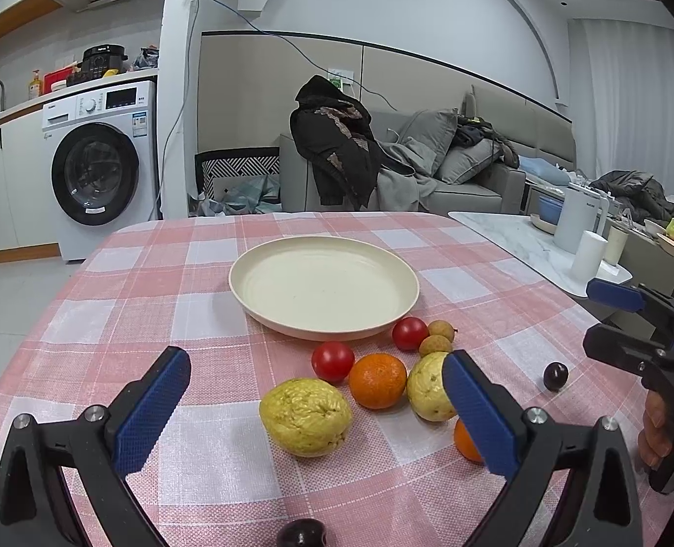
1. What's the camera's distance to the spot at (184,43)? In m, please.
1.10 m or so.
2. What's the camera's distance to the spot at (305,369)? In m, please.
0.29 m or so.
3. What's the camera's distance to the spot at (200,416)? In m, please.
0.22 m or so.
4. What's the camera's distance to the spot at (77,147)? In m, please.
1.11 m or so.
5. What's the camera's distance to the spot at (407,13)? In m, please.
1.78 m or so.
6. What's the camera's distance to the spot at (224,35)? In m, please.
1.50 m or so.
